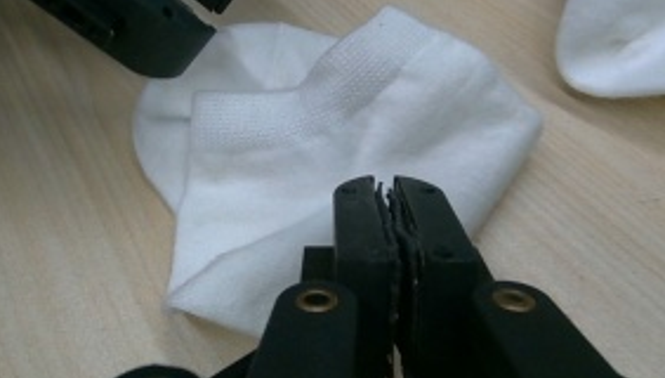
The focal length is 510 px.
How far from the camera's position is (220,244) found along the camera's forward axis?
0.119 meters

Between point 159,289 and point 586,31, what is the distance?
133 mm

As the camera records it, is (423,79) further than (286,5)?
No

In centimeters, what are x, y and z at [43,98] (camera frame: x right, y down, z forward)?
(-9.4, -3.0, 16.7)

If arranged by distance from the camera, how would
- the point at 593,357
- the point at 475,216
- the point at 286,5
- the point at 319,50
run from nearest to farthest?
1. the point at 593,357
2. the point at 475,216
3. the point at 319,50
4. the point at 286,5

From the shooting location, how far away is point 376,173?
4.56 inches

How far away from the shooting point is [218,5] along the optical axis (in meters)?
0.154

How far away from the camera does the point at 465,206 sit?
0.113 meters

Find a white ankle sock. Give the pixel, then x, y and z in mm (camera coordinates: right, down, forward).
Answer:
[336,126], at (1, -15, 120)

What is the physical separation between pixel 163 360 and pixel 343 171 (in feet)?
0.203

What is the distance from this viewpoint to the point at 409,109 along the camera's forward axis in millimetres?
115

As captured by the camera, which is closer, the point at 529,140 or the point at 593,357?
the point at 593,357

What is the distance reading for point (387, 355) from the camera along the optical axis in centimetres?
7.6

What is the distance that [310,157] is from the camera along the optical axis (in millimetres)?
116

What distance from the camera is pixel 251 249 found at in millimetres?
107

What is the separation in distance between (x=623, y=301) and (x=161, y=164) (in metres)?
0.125

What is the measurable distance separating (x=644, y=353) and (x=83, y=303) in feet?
0.441

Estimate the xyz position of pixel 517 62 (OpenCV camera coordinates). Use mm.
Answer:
(58, -39, 158)
